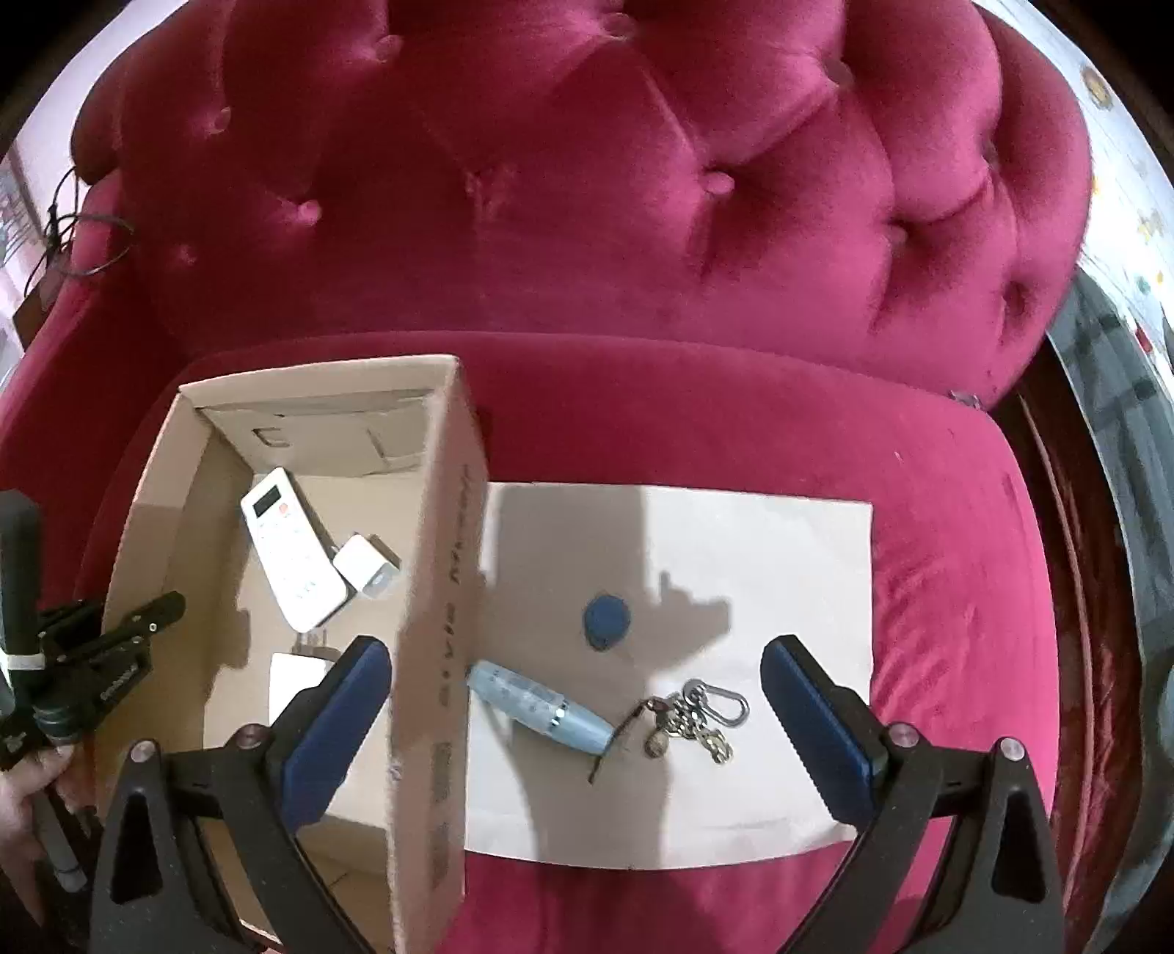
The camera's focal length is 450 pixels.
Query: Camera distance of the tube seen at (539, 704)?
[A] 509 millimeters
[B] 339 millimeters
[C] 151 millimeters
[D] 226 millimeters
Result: D
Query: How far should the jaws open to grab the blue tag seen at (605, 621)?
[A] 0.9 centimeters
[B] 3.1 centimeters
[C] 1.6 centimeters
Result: B
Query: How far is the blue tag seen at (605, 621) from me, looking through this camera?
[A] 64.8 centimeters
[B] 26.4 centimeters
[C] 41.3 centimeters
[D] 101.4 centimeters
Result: B
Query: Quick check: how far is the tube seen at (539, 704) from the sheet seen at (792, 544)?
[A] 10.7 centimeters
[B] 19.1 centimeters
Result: B
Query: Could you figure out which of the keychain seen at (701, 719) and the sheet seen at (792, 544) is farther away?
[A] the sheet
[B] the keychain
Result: A
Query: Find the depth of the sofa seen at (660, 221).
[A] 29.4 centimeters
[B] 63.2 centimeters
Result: A
